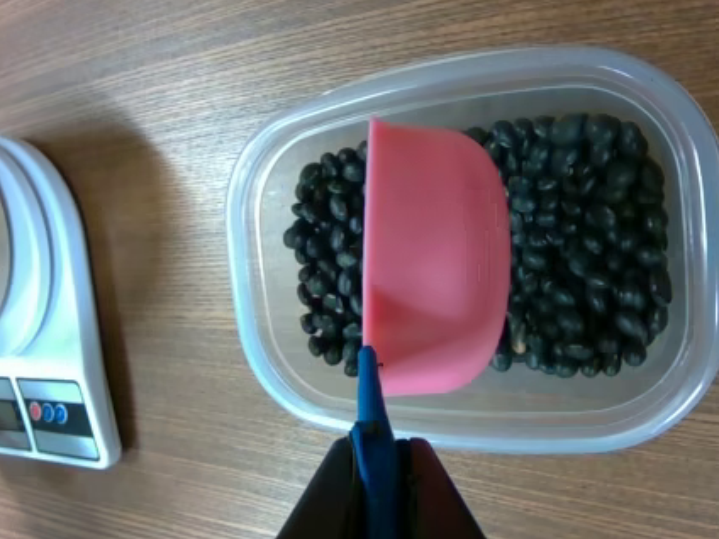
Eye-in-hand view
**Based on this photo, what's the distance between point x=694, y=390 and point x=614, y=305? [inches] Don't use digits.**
two inches

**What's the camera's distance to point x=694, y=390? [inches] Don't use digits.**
six inches

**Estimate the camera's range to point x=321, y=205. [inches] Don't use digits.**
eight inches

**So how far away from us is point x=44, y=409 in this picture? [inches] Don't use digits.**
fifteen inches

